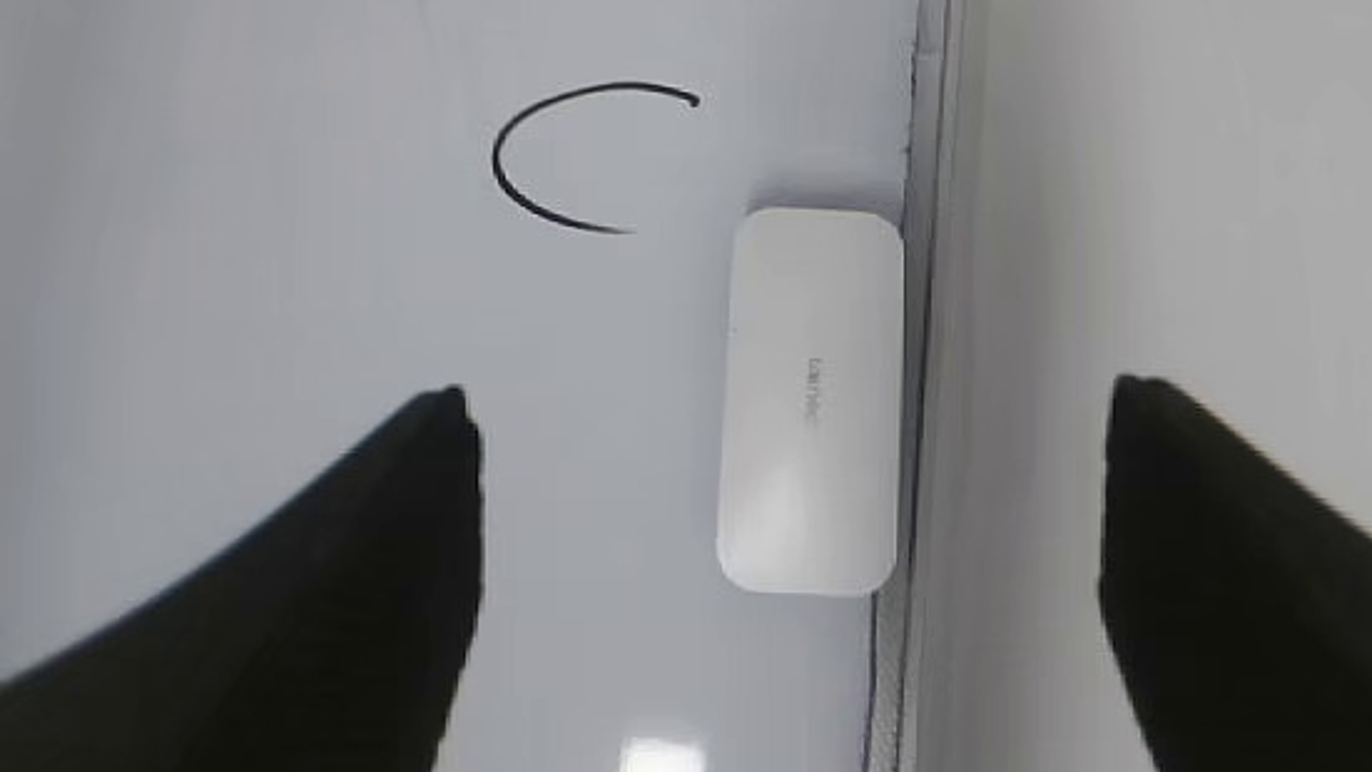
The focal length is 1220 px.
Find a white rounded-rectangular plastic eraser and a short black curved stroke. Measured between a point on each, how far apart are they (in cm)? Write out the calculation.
White rounded-rectangular plastic eraser: pixel (810, 459), depth ≈ 44.4 cm
Short black curved stroke: pixel (616, 85), depth ≈ 47.4 cm
Difference across the image ≈ 15.8 cm
Depth difference = 47.4 - 44.4 = 3.0 cm
Total distance = √(difference across the image² + depth difference²) = √(15.8² + 3.0²) = 16.1 cm
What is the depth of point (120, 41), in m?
0.479
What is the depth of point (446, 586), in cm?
10.8
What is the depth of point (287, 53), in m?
0.477
